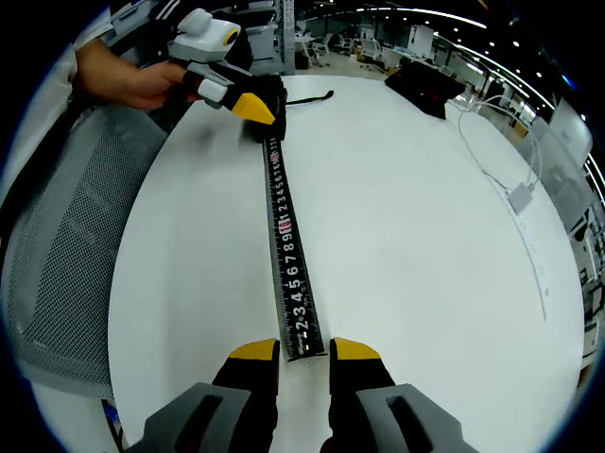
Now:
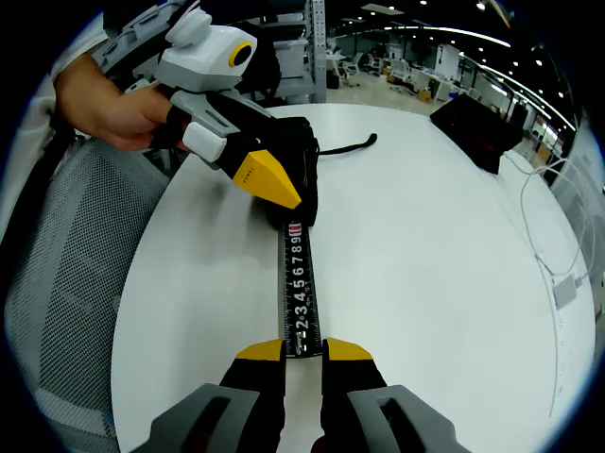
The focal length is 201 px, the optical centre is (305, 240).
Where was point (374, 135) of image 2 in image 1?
[332, 91]
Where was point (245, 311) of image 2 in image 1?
[239, 187]
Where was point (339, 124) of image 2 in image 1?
[304, 87]
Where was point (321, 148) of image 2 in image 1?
[290, 102]
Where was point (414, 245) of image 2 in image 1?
[360, 148]
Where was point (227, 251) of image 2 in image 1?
[224, 160]
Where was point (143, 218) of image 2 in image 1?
[145, 165]
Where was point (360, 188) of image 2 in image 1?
[319, 121]
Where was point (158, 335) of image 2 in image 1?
[165, 224]
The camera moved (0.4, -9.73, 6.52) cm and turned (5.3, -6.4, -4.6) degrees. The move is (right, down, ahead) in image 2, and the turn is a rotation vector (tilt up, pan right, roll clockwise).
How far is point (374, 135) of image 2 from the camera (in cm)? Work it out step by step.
Match in image 1: (332, 91)
Lens distortion: too large to triangulate
Estimated depth ≈ 27.8 cm
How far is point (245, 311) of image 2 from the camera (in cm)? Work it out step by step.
Match in image 1: (239, 187)
Lens distortion: too large to triangulate
Estimated depth ≈ 14.4 cm
